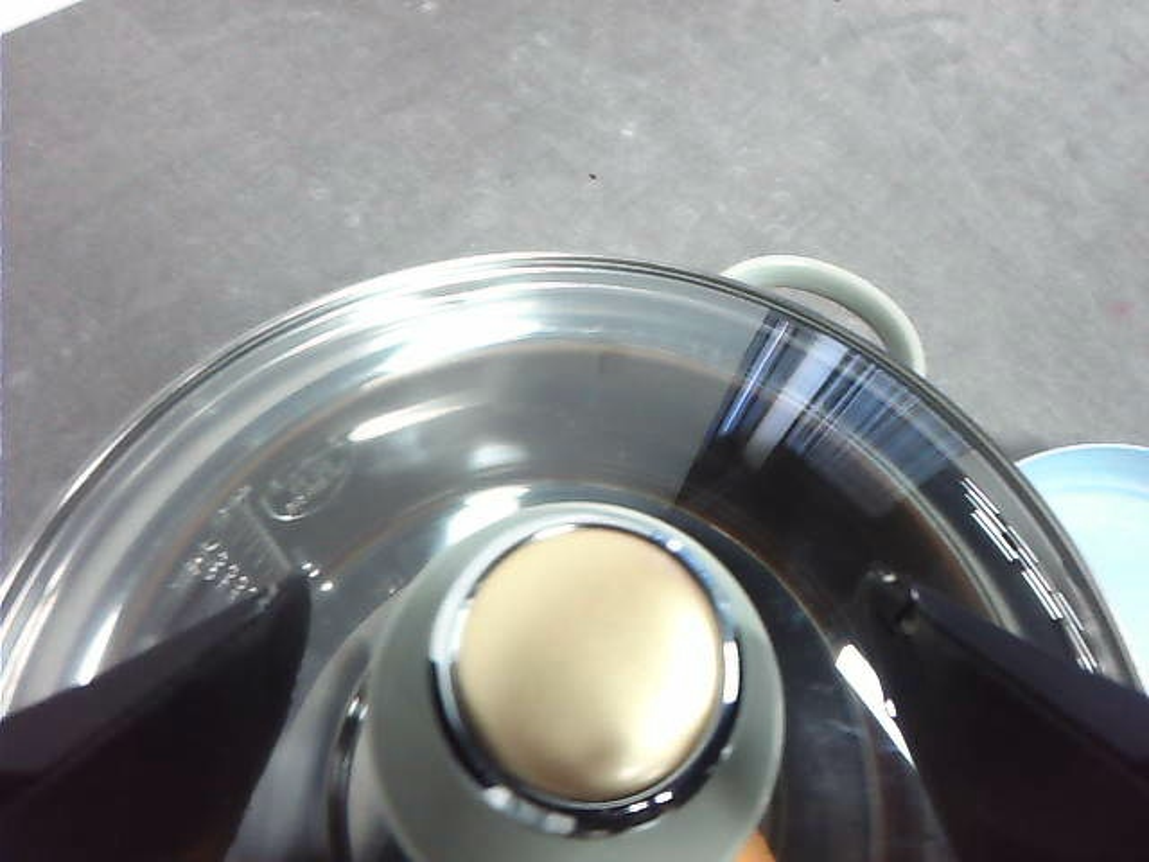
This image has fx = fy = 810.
**From this photo, how wide is the lid knob?**
1.5 inches

**Need depth of the lid knob from the camera.**
4.7 inches

